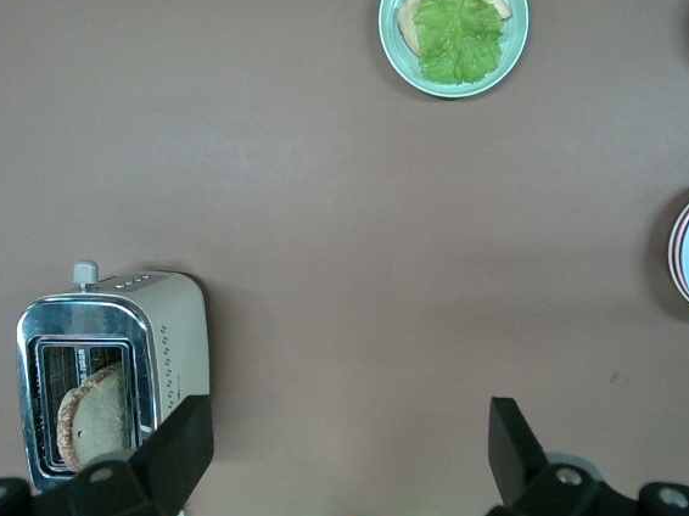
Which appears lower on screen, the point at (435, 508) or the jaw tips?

In the 2D image, the point at (435, 508) appears lower than the jaw tips.

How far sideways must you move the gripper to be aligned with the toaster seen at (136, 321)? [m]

Estimate: 0.258 m to the left.

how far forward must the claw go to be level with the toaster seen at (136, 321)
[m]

0.349 m in the pointing direction.

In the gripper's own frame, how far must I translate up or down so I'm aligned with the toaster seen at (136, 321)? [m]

It's 0.051 m down.

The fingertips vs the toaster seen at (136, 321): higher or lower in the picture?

In the picture, the fingertips appear lower than the toaster seen at (136, 321).

